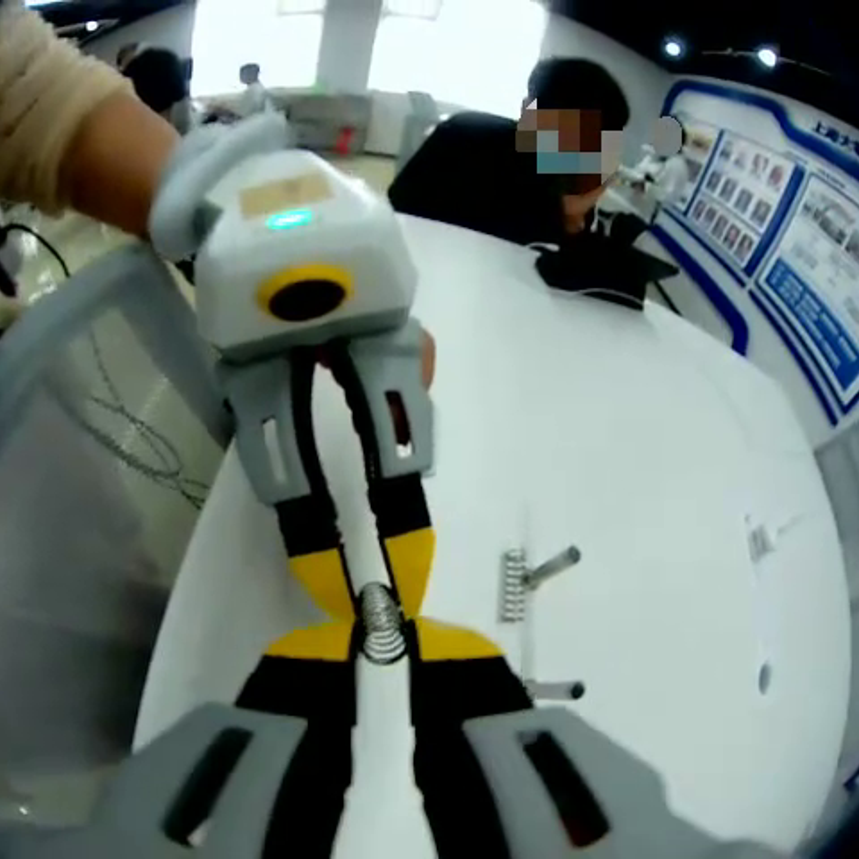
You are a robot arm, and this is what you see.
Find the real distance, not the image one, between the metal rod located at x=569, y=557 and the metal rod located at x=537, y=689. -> 0.087 m
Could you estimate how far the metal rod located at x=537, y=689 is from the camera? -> 0.181 m
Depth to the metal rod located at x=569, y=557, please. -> 0.196 m
